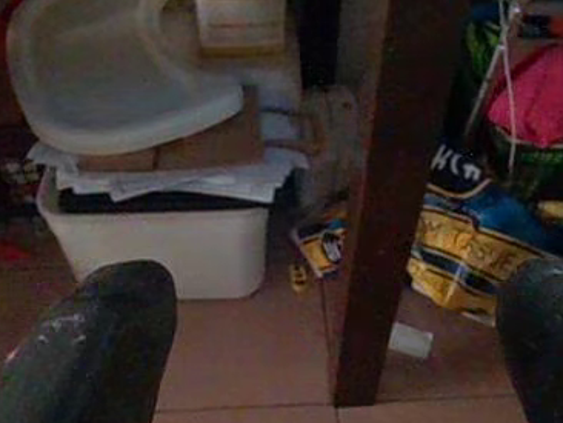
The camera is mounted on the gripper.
Question: Is it more than 3 cm from the camera to pixel (85, 351)? (Y/N)
Answer: Y

Question: Pixel (546, 83) — depth? (in cm) Just the number.
Answer: 86.9

Question: Give me the depth of pixel (56, 346). (in cm) Just the number.
Answer: 6.9

Question: Estimate the camera's range to pixel (325, 134). (in cm) Just the number.
Answer: 91.4

Question: Depth to pixel (416, 299), please. (in cm) Just the number.
Answer: 97.5

Question: In this picture, how far from the camera is pixel (263, 386)? (in cm) Just the number.
Answer: 86.2

Question: How far apart, point to point, are pixel (325, 134) and pixel (263, 386)? (in cm) Just the number.
Answer: 37.2

